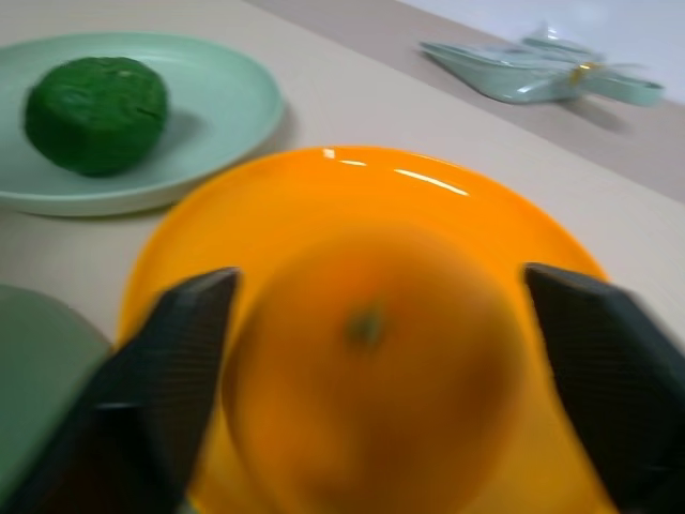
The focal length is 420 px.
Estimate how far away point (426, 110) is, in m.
0.31
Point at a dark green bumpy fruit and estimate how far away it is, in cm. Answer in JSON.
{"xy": [96, 111], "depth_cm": 19.6}
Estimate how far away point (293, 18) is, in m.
0.43
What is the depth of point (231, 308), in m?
0.09
